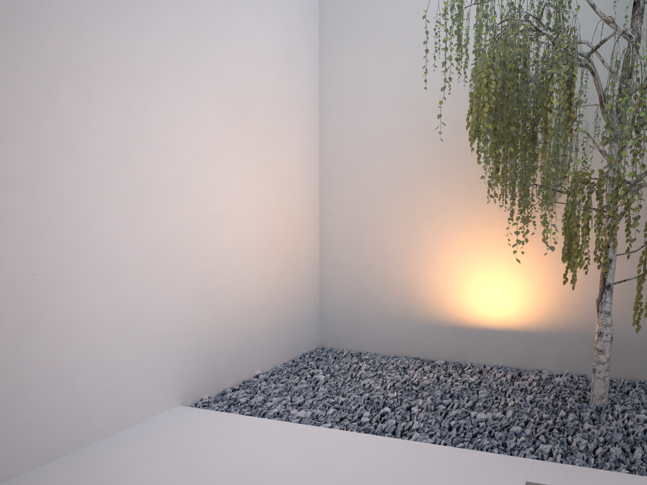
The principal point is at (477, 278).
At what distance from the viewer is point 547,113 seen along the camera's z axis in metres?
2.52

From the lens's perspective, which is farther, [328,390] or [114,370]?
[328,390]

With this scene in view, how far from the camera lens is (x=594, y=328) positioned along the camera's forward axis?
3.86 metres

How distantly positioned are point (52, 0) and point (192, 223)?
4.01 feet

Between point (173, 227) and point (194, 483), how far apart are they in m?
1.46

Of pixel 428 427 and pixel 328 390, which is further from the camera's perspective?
pixel 328 390

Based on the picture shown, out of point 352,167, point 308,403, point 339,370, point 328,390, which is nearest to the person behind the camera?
point 308,403

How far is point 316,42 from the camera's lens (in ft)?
13.7

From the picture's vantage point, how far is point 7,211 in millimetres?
2193

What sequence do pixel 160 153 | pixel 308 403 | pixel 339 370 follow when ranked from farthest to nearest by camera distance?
pixel 339 370, pixel 308 403, pixel 160 153

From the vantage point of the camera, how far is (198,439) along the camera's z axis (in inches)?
106

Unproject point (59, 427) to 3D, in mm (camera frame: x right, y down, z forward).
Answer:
(-1905, 693, 2462)

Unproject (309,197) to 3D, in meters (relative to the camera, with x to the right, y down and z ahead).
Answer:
(-1.31, -0.64, 4.24)

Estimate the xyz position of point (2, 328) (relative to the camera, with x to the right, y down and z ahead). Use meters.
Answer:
(-1.95, 0.21, 2.21)

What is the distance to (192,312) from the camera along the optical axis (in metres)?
3.17

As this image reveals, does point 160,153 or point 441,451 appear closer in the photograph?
point 441,451

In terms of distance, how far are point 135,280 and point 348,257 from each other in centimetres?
175

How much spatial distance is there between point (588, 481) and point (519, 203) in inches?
65.9

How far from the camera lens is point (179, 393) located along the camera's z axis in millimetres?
3125

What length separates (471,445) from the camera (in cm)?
273

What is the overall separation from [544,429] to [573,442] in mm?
206

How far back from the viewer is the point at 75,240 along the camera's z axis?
2.47m

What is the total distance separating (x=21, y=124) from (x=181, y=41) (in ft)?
3.37
